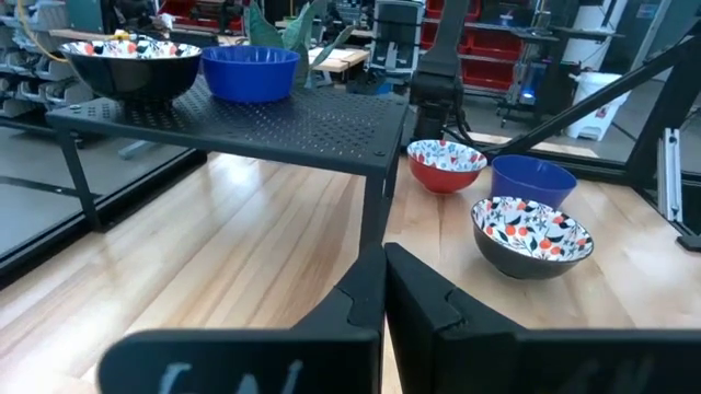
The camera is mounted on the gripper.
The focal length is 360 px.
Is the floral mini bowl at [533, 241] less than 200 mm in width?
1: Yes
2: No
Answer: 1
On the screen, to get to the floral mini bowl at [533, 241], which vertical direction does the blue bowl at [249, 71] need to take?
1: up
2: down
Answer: 2
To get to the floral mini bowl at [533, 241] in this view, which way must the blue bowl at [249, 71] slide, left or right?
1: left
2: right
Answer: 2
